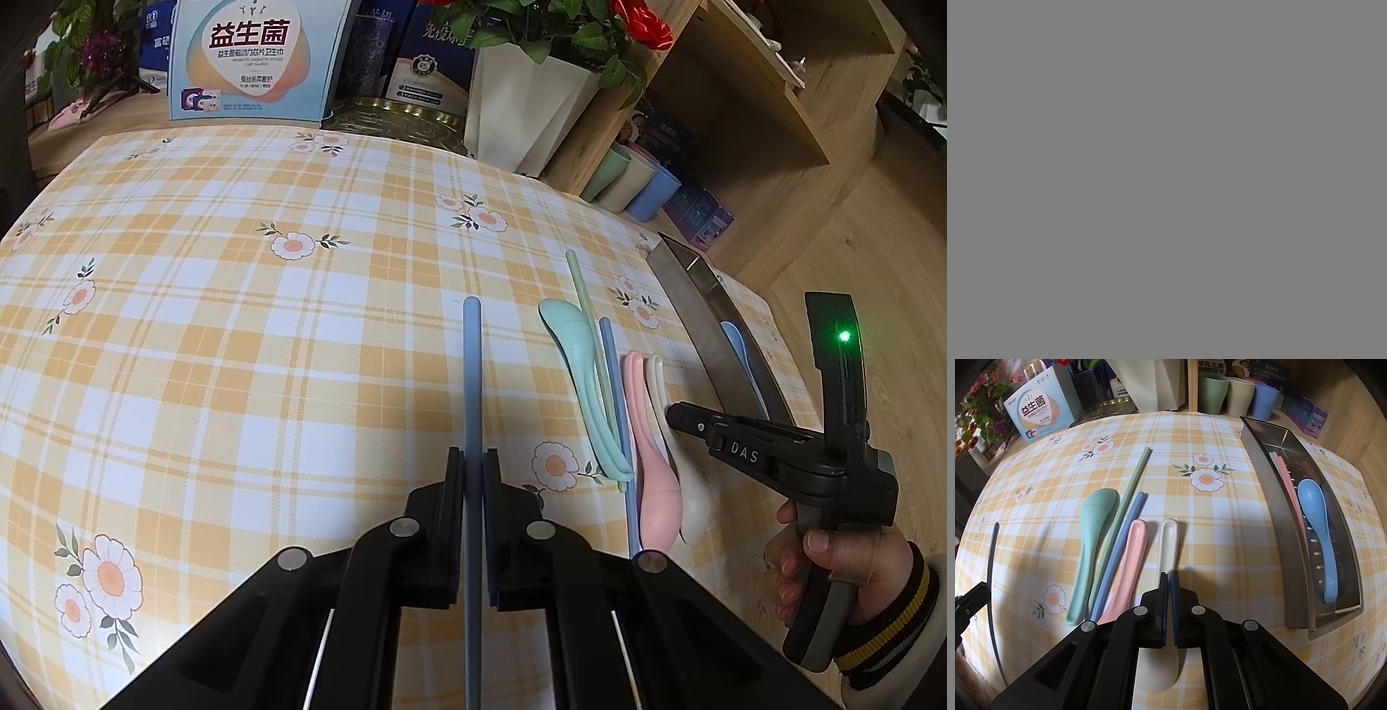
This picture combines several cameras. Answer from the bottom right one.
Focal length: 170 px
the spot at pixel (x=1163, y=408) or the green spoon at (x=1092, y=532) in front: the green spoon at (x=1092, y=532)
range the pink spoon at (x=1131, y=554) to the steel tray at (x=1260, y=473): 172 millimetres
the pink spoon at (x=1131, y=554) depth from viewpoint: 140 millimetres
range to the white spoon at (x=1168, y=537): 144 millimetres
